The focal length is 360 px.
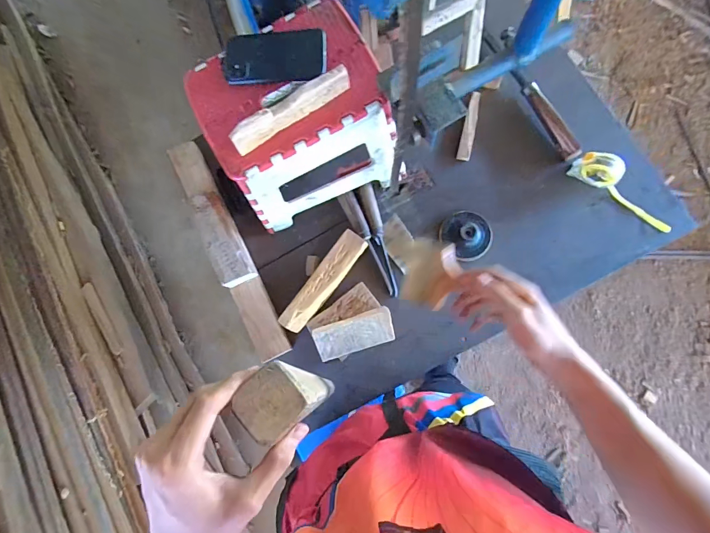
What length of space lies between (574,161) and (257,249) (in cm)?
61.5

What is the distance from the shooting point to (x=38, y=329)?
42.82 inches

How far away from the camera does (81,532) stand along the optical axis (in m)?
0.962

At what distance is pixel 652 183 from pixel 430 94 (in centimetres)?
47.5

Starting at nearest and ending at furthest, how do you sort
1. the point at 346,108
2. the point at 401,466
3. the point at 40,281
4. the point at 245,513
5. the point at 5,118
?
1. the point at 245,513
2. the point at 401,466
3. the point at 346,108
4. the point at 40,281
5. the point at 5,118

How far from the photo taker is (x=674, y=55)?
59.89 inches

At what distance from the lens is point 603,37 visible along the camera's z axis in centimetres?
157.7

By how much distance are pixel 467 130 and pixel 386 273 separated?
1.020 feet

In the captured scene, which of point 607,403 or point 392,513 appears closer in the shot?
point 392,513

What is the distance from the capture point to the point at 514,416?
51.55 inches

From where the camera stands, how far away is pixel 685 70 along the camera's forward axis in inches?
59.25

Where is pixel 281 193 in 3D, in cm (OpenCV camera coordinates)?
(-12.9, -12.5, 62.5)

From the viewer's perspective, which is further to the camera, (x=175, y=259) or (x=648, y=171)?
(x=175, y=259)

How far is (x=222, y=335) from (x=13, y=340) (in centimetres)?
67.4

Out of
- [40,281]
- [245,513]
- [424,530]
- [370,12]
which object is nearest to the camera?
[245,513]

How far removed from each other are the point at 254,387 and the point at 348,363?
1.330 feet

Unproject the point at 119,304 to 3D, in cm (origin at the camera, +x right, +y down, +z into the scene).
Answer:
(-84.3, 13.7, 124.3)

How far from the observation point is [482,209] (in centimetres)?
71.9

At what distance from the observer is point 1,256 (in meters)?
1.106

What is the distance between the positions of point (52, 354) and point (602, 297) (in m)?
1.859

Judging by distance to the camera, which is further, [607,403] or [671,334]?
[671,334]

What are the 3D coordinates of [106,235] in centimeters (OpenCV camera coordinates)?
(-94.1, -11.4, 132.6)

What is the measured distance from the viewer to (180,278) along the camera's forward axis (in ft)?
5.404
